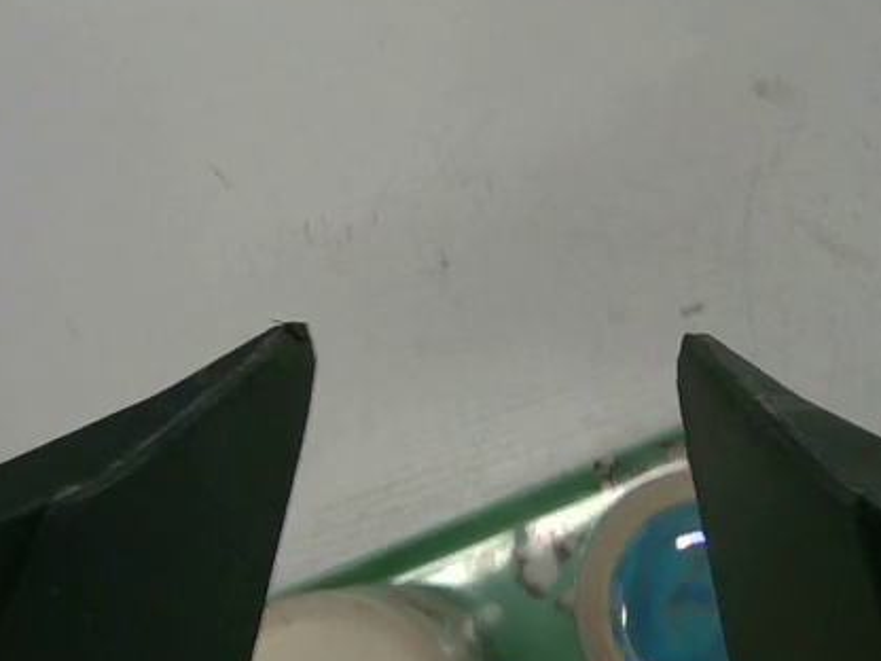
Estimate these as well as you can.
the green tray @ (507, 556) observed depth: 14 in
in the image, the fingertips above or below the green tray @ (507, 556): above
